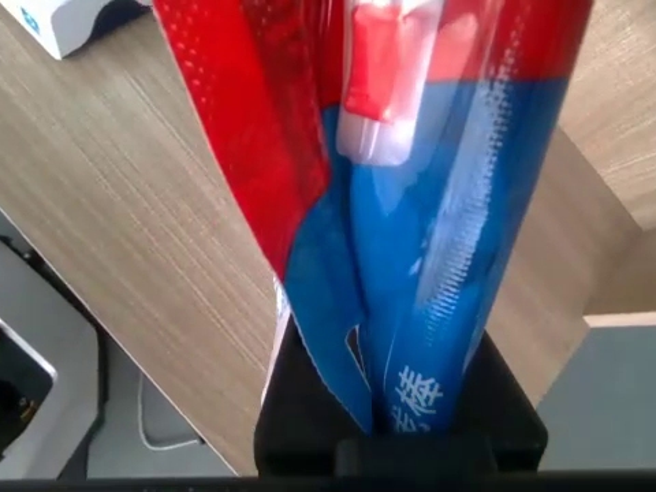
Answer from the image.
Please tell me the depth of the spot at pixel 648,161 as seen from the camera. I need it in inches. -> about 17.3 inches
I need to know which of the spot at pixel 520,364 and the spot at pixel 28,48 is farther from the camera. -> the spot at pixel 520,364
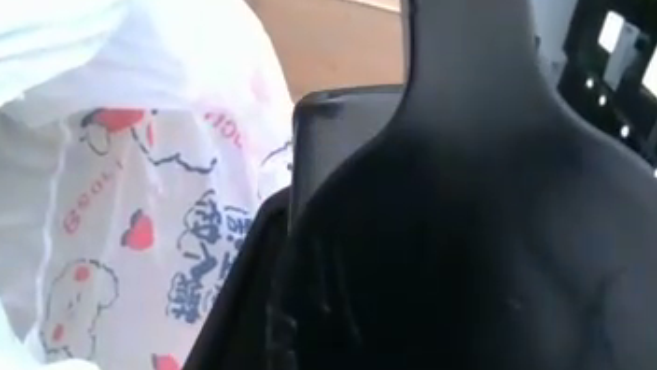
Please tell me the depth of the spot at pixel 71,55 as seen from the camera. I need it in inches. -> about 10.3 inches
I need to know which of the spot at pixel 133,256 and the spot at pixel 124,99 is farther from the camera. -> the spot at pixel 133,256
